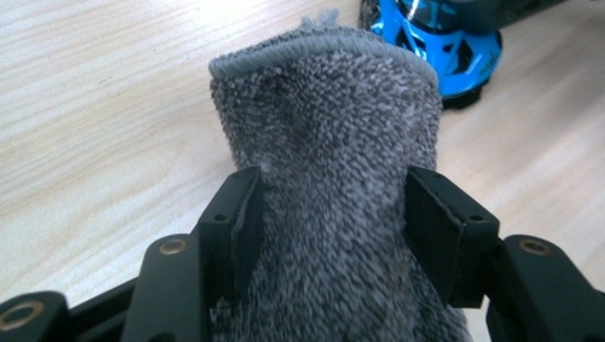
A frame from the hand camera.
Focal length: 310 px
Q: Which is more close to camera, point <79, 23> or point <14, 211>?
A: point <14, 211>
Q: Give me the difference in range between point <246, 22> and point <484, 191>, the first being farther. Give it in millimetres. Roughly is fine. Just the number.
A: 25
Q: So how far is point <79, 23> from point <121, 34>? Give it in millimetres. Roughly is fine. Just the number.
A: 23
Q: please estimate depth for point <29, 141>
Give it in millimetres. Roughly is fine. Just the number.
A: 135
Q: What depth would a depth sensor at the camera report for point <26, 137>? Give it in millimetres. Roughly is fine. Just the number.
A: 136
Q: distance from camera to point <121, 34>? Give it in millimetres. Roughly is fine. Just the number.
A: 160
